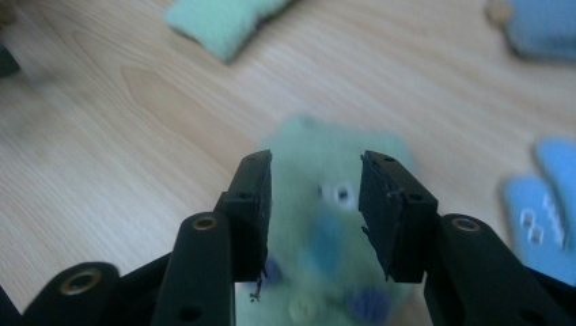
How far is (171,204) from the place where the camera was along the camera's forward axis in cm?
15.6

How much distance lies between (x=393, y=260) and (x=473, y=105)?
12.2 cm

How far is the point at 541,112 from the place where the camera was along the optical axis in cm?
15.2

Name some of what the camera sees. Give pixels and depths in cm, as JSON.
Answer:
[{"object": "mitten", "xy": [326, 204], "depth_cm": 14.6}, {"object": "blue glove", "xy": [544, 204], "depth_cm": 12.8}]

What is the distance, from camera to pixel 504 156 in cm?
14.5

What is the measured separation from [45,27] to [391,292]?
0.953ft

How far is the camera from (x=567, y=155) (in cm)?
13.6

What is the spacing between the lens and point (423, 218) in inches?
2.84

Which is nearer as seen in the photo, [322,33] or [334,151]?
[334,151]

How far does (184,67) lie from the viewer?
0.190 metres

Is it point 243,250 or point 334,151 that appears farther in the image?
point 334,151

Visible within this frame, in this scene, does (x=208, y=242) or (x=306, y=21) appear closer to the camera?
(x=208, y=242)

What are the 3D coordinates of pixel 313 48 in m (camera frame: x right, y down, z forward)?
(0.016, -0.071, 0.184)

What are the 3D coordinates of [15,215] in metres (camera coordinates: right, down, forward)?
(-0.152, 0.029, 0.164)

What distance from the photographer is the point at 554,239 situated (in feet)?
0.404

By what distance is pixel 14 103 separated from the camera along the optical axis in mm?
195

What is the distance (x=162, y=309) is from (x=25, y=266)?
0.523 feet

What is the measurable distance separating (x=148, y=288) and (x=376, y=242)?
6.2 cm
